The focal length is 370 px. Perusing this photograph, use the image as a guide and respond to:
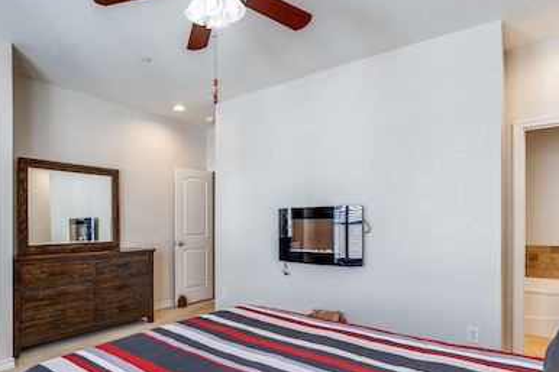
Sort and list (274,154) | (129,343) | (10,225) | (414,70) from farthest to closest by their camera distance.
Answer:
(274,154) > (414,70) > (10,225) > (129,343)

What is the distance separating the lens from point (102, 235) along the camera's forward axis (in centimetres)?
407

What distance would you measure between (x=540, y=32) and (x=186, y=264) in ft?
14.2

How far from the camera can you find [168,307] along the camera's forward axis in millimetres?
4851

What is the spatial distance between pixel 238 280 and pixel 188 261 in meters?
1.22

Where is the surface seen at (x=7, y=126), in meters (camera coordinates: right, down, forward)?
(-2.24, -0.49, 2.83)

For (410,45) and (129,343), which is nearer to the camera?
(129,343)

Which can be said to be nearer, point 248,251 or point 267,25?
point 267,25

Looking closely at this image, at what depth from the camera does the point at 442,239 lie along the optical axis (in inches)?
125

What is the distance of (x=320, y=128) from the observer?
3846mm

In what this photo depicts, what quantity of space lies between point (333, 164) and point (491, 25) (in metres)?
1.52

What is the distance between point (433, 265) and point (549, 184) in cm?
275

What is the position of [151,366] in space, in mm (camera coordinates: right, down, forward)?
(-515, 724, 1366)

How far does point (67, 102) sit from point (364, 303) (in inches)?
147

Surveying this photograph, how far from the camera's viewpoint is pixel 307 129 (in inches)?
154

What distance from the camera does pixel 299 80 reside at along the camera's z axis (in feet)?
13.2

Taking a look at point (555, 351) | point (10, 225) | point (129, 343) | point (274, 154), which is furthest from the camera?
point (274, 154)

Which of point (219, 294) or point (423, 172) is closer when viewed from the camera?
point (423, 172)

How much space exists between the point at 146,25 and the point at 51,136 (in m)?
1.87

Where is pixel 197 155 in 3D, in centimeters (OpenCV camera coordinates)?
(-129, -44, 564)

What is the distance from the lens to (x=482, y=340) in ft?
9.68

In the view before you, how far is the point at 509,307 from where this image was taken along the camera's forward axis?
3.26 m

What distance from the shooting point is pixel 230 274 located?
426 cm
